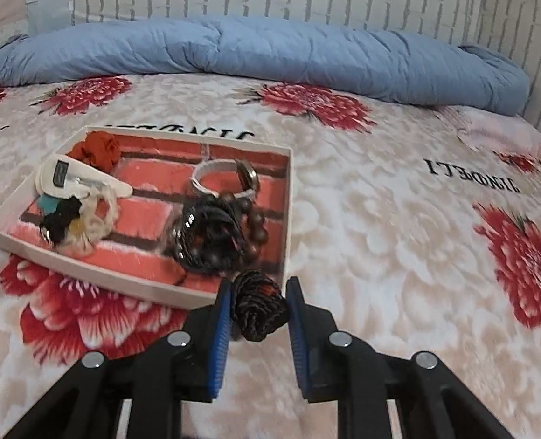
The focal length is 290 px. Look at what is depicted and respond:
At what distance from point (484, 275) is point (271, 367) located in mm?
280

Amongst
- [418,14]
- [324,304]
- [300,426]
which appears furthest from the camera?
[418,14]

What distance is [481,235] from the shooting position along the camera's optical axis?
0.338 meters

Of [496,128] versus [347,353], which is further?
[496,128]

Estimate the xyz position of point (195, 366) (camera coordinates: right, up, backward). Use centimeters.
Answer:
(-2.0, -4.0, -6.9)

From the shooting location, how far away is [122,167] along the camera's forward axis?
1.171 feet

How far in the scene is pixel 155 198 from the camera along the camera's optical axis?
1.050 feet

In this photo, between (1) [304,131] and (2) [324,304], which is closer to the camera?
(2) [324,304]

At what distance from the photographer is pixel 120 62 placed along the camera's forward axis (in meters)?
0.643

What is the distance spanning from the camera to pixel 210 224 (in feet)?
0.839

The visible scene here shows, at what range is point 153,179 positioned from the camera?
344mm

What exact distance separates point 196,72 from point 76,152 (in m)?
0.504

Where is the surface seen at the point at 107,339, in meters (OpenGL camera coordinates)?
(-0.134, -0.101, -0.195)

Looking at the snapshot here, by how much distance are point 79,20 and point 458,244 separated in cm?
154.2

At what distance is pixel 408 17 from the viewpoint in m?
0.866

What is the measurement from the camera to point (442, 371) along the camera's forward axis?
5.8cm

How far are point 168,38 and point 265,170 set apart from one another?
0.560 meters

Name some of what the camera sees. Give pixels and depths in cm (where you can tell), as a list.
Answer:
- dark braided cord knot (257,309)
- shallow white cardboard tray (145,282): 20.4 cm
